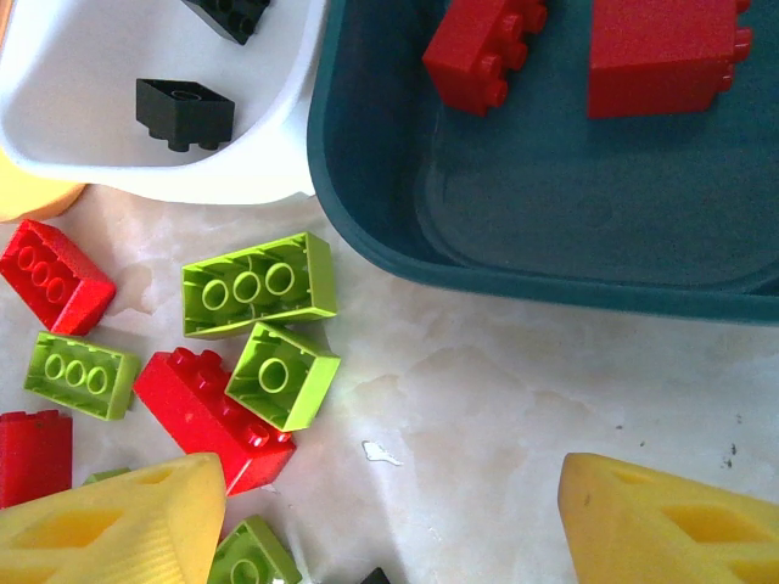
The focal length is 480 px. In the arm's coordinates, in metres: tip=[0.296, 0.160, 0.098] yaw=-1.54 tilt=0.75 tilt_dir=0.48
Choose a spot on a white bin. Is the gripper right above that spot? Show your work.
White bin: at (72, 73)
Going straight down, the gripper lands at: (482, 441)
Error right in the picture ≈ -0.181 m
Error up in the picture ≈ 0.171 m
Picture right, in the arm's axes = (cos(yaw), sin(yaw)) = (cos(-1.54), sin(-1.54)) = (0.031, -1.000)
Picture up, in the arm's axes = (-sin(yaw), cos(yaw)) = (1.000, 0.031)
Move = error right × picture right + error up × picture up = -0.181 × (0.031, -1.000) + 0.171 × (1.000, 0.031) = (0.165, 0.186) m
Target = tip + move = (0.296, 0.160) + (0.165, 0.186) = (0.461, 0.346) m
Distance to move = √(0.165² + 0.186²) = 0.249 m
Lined up (within 0.02 m)? 0.249 ≥ 0.02, so no
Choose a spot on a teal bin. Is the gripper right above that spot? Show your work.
Teal bin: at (364, 207)
Going straight down, the gripper lands at: (482, 441)
Error right in the picture ≈ -0.023 m
Error up in the picture ≈ 0.074 m
Picture right, in the arm's axes = (cos(yaw), sin(yaw)) = (cos(-1.54), sin(-1.54)) = (0.031, -1.000)
Picture up, in the arm's axes = (-sin(yaw), cos(yaw)) = (1.000, 0.031)
Move = error right × picture right + error up × picture up = -0.023 × (0.031, -1.000) + 0.074 × (1.000, 0.031) = (0.073, 0.025) m
Target = tip + move = (0.296, 0.160) + (0.073, 0.025) = (0.369, 0.185) m
Distance to move = √(0.073² + 0.025²) = 0.077 m
Lined up (within 0.02 m)? 0.077 ≥ 0.02, so no
